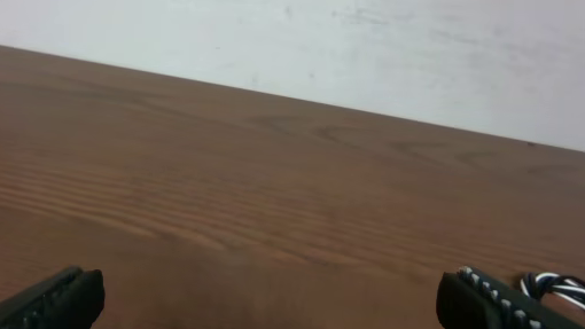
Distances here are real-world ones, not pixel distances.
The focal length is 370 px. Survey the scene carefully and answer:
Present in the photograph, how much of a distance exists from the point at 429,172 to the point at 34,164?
0.457 m

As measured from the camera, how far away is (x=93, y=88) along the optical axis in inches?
20.15

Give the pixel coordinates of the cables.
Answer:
(580, 294)

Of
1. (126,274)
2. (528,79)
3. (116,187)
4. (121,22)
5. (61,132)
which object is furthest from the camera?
(528,79)

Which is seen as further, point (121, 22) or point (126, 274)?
point (121, 22)

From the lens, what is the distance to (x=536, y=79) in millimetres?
590

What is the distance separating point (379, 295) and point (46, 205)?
0.297 meters

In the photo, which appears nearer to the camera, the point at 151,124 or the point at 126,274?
the point at 126,274

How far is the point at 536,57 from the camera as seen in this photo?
57.3cm

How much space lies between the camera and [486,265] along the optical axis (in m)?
0.367

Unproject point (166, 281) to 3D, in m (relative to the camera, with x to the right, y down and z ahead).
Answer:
(-0.096, 0.089, 0.280)

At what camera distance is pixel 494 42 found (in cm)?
56.3

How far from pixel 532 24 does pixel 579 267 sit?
13.71 inches

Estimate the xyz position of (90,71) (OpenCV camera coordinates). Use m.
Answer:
(-0.314, -0.144, 0.555)

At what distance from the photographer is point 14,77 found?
49.7 cm

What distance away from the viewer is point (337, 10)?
21.33 inches

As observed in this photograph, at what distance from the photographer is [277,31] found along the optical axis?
559 millimetres

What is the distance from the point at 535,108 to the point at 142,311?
64.1cm
